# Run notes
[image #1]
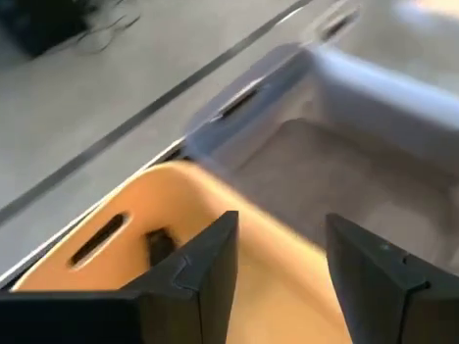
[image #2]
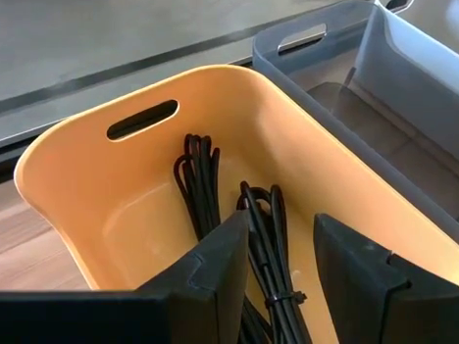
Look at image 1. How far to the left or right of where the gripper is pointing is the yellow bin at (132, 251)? 9.9 centimeters left
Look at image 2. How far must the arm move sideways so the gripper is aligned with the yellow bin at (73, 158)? 11.0 centimeters left
